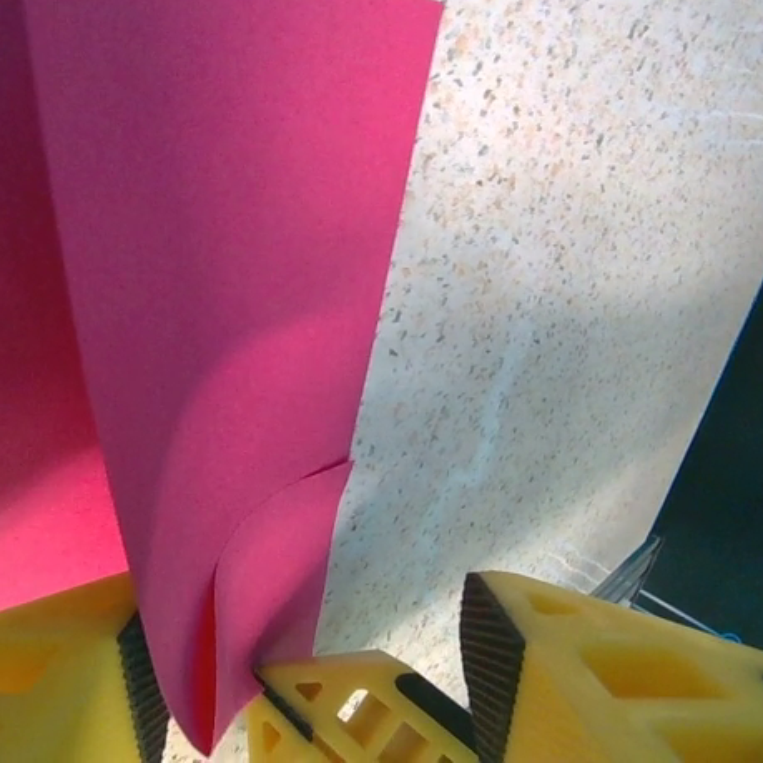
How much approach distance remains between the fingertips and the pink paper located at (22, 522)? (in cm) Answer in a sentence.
The forward offset of the pink paper located at (22, 522) from the gripper's fingertips along the gripper's axis is 1.2cm.
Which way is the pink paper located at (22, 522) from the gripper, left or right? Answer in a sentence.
In the photo, the pink paper located at (22, 522) is found to the left of the gripper.
